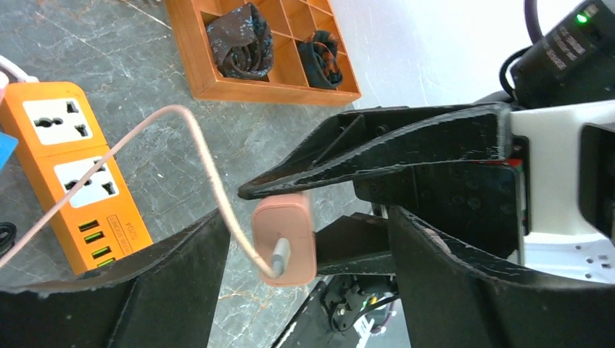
- If a robot asked for the item further right, in the camera's view, chose wrongly, which did it take, the brown plug @ (283, 215) or the orange socket strip @ (48, 117)?
= the orange socket strip
- Which would a lidar pulse from the camera bounce back from sooner: the brown plug @ (283, 215) or the orange socket strip @ (48, 117)?
= the brown plug
- A person facing the same way as the camera: which side of the brown plug @ (283, 215) is the orange socket strip @ (48, 117) on for them, left or right?
= left
- If the arm drove the camera straight at either of the brown plug @ (283, 215) or the orange socket strip @ (48, 117) at the same speed, which would leave less time to stop before impact?
= the brown plug
